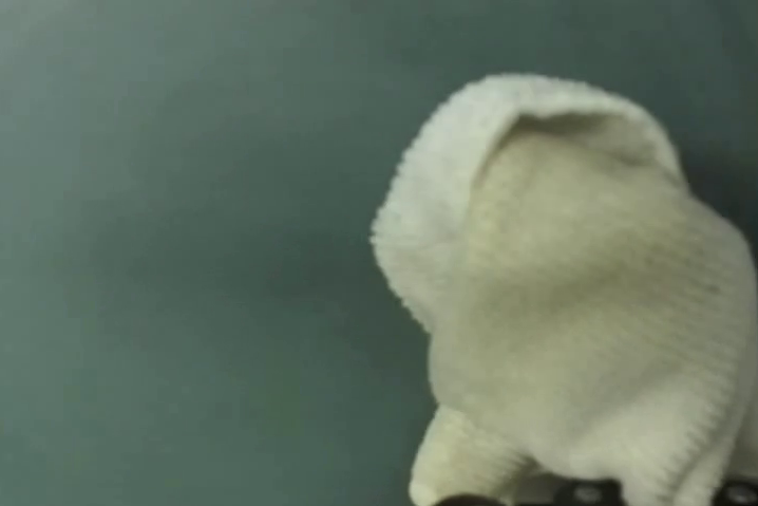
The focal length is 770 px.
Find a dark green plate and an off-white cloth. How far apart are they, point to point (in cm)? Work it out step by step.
Dark green plate: at (114, 404), depth ≈ 17.5 cm
Off-white cloth: at (569, 274), depth ≈ 13.2 cm
Gap across the image ≈ 10.1 cm
Depth gap = 17.5 - 13.2 = 4.3 cm
Distance = √(gap across the image² + depth gap²) = √(10.1² + 4.3²) = 11.0 cm
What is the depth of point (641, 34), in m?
0.146
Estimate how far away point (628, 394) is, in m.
0.133
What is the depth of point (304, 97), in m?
0.149
